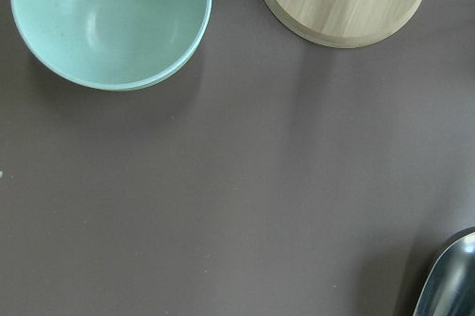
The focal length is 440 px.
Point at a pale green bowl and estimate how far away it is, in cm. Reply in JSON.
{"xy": [116, 24], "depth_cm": 34.4}
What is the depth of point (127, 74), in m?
0.336
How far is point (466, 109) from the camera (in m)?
0.373
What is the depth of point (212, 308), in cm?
34.8
